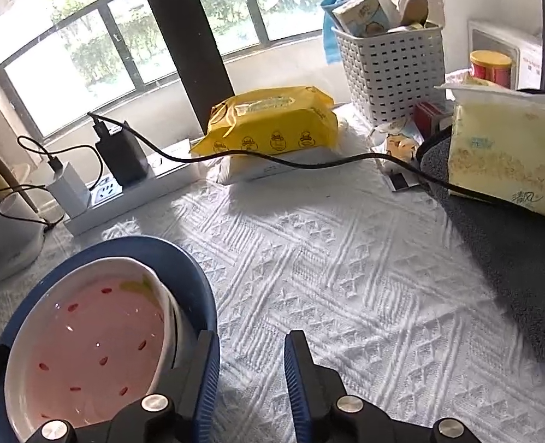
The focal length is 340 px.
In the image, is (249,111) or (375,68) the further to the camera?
(249,111)

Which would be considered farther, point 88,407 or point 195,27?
point 195,27

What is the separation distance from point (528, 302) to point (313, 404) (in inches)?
6.46

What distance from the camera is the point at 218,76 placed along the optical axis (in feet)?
1.523

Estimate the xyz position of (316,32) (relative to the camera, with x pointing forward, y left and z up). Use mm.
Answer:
(1746, -271, 1115)

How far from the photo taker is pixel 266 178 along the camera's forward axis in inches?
13.57

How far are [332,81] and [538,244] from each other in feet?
6.072

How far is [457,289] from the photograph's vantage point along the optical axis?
19.7 centimetres

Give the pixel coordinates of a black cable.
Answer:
(323, 165)

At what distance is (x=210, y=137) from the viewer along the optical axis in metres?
0.324

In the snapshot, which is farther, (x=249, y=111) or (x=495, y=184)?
(x=249, y=111)

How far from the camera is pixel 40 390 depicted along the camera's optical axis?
0.476 ft

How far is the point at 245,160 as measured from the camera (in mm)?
340

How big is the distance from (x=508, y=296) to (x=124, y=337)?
23.4 centimetres

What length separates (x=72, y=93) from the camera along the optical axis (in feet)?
5.308

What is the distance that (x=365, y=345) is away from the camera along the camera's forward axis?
0.623 feet

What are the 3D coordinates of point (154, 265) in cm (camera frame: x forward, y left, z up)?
(18.3, 6.7, -2.5)

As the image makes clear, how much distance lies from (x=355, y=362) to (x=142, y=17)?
1893 mm
